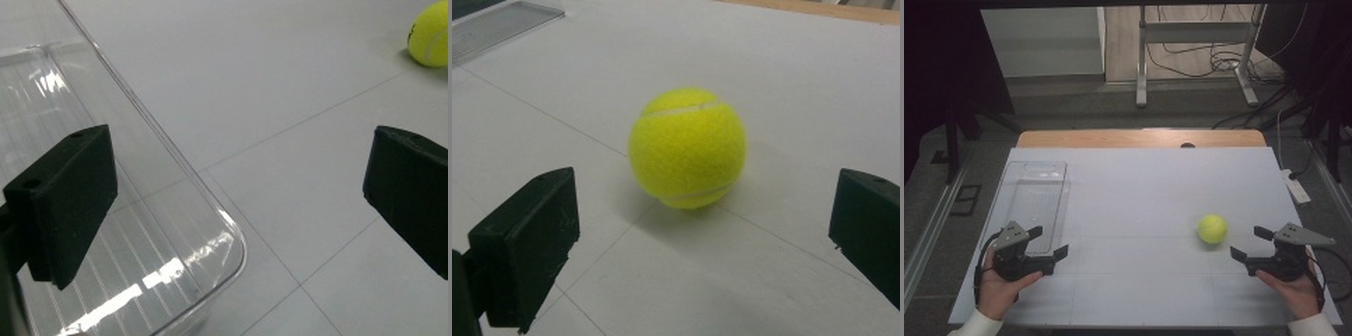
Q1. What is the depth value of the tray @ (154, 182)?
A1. The depth is 186 millimeters.

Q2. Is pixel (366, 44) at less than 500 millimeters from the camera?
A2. yes

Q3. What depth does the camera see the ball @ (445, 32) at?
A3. 306 millimeters.

